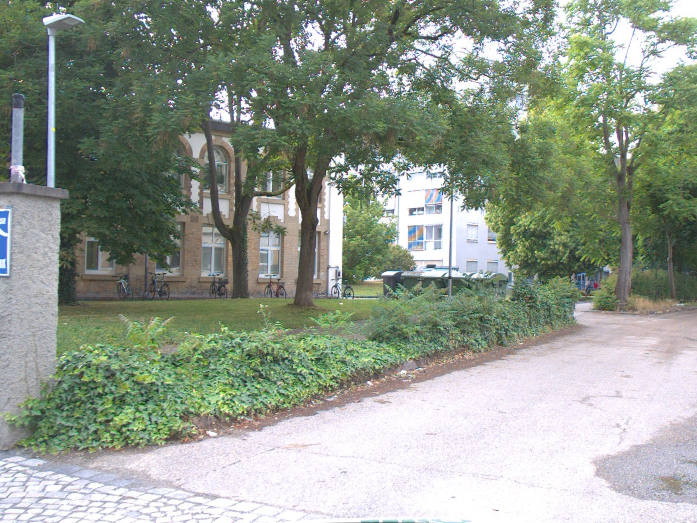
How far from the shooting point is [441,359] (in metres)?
11.1

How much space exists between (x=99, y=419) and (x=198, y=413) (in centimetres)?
78

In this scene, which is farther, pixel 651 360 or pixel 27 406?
pixel 651 360

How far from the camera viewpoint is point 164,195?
18.0 meters

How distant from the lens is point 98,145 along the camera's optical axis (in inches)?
559

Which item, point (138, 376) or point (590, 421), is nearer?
point (138, 376)

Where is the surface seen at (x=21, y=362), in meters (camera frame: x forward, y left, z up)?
(5.50, 2.50, -0.74)

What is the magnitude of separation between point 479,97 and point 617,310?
1749cm

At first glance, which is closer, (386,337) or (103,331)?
(386,337)

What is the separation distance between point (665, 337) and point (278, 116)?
12468mm

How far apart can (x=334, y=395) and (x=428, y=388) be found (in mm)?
1468

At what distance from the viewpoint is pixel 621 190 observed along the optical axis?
2902 cm

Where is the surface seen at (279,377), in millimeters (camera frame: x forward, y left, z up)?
(7154, 691, -1114)

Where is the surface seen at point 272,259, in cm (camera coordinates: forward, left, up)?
(3477, 373, 7)

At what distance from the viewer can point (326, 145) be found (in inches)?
644

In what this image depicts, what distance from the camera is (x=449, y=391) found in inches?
338

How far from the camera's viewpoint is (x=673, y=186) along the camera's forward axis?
2776 cm

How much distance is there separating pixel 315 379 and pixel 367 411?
74 centimetres

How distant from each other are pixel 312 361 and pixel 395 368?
1.94 metres

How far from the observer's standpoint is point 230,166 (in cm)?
3289

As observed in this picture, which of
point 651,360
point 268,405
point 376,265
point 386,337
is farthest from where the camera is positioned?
point 376,265

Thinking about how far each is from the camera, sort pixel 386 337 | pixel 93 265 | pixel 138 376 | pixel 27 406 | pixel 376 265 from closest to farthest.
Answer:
pixel 27 406
pixel 138 376
pixel 386 337
pixel 93 265
pixel 376 265

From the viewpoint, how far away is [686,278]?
38918 mm
